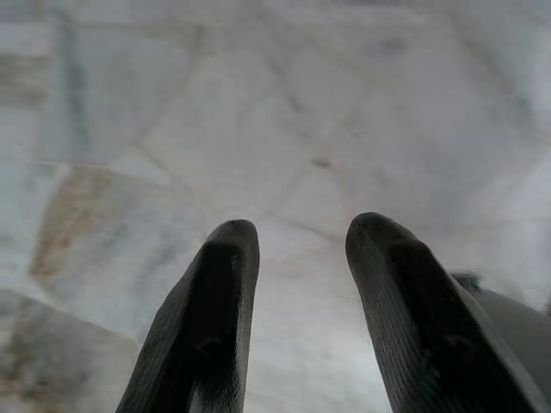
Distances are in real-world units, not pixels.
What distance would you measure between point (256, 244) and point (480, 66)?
880 mm

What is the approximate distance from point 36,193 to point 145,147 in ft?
0.959

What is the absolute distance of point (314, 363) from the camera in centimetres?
66.9

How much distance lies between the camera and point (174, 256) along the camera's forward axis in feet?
2.526

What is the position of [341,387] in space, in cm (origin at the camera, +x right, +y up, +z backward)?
(11.6, -33.9, -65.5)

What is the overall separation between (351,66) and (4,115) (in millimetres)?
833

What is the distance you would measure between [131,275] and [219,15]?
0.616 m

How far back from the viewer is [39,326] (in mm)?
820

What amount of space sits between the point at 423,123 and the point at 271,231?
0.401 meters

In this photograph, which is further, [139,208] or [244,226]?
[139,208]

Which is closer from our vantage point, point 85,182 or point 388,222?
point 388,222

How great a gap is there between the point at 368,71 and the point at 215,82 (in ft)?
1.107

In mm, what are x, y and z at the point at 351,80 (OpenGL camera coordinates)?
(158, 275, -761)

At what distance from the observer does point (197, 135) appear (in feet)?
2.538

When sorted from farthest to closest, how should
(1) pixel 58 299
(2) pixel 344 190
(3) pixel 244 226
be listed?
1. (1) pixel 58 299
2. (2) pixel 344 190
3. (3) pixel 244 226

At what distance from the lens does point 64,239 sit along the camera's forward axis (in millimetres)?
808

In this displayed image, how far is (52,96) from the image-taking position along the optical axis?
2.712 feet

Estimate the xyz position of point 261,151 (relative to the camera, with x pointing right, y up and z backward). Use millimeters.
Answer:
(-39, 120, -753)

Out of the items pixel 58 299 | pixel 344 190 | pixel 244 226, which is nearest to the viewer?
pixel 244 226

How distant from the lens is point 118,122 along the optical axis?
2.619ft

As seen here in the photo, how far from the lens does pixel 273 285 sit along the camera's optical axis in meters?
0.699

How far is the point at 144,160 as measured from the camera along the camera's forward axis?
2.580ft
